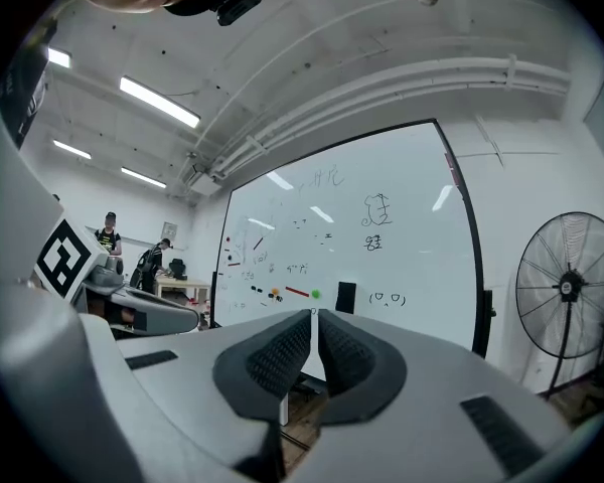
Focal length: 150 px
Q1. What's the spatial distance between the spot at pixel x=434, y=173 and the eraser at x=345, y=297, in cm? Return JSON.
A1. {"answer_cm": 44.9}

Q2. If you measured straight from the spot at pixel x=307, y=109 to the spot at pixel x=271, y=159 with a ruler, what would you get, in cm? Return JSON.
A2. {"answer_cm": 128.0}

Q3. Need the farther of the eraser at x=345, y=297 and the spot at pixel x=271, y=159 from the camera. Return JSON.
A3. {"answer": "spot at pixel x=271, y=159"}

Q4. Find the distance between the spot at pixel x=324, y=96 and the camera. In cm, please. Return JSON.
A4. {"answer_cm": 112.5}

